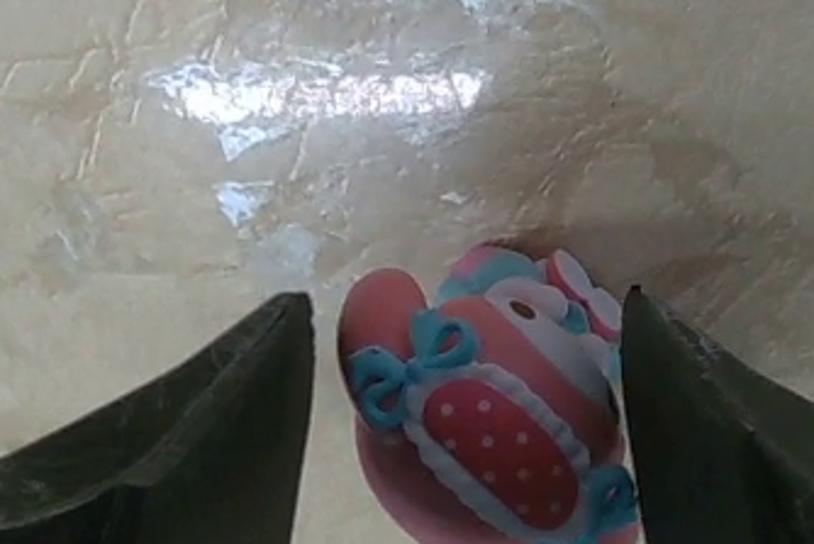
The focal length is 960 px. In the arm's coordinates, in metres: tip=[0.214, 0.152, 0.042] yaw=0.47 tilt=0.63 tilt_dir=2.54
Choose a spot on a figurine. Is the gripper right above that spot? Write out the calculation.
Figurine: at (483, 389)
Spot straight below the gripper: (463, 310)
Offset right in the picture ≈ 0.010 m
Offset up in the picture ≈ -0.003 m
Picture right, in the arm's axes = (cos(yaw), sin(yaw)) = (cos(0.47), sin(0.47)) = (0.892, 0.453)
Picture up, in the arm's axes = (-sin(yaw), cos(yaw)) = (-0.453, 0.892)
Move = offset right × picture right + offset up × picture up = 0.010 × (0.892, 0.453) + (-0.003) × (-0.453, 0.892) = (0.010, 0.002) m
New position = tip + move = (0.214, 0.152) + (0.010, 0.002) = (0.224, 0.154) m
Distance to move = √(0.010² + 0.002²) = 0.010 m
Lined up (within 0.02 m)? 0.010 < 0.02, so yes
